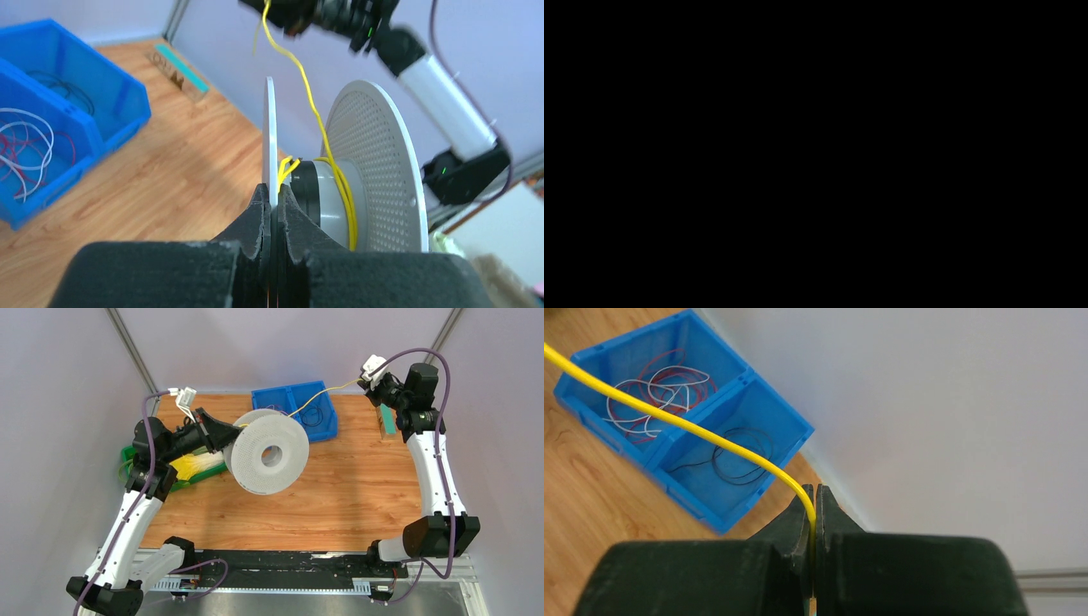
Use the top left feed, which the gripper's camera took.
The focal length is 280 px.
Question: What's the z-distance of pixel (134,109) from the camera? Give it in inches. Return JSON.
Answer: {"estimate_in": 23.0}

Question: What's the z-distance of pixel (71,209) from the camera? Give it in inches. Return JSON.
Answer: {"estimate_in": 17.7}

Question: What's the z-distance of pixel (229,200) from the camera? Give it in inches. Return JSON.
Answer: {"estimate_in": 25.9}

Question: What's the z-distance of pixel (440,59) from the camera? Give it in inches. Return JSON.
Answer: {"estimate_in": 27.2}

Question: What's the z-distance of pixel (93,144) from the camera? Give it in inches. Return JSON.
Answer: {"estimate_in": 17.8}

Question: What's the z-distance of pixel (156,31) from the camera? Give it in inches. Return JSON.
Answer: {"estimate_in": 35.0}

